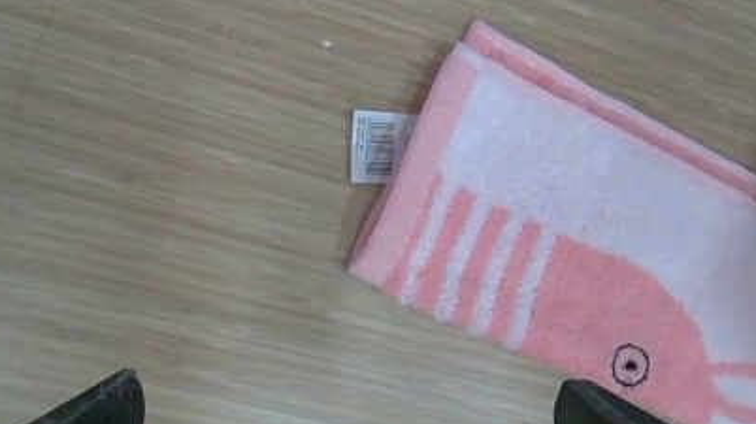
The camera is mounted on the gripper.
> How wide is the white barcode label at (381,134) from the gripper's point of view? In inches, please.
0.9 in
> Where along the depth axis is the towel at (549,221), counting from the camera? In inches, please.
13.3 in
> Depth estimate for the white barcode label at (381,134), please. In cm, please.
32.2 cm
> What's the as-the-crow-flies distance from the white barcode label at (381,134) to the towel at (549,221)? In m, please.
0.086 m
